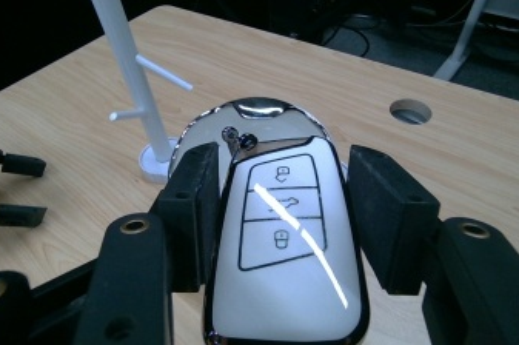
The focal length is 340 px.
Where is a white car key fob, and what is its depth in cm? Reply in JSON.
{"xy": [287, 296], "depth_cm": 7.0}
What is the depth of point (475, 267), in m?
0.06
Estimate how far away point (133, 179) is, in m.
0.38
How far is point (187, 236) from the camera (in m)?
0.07
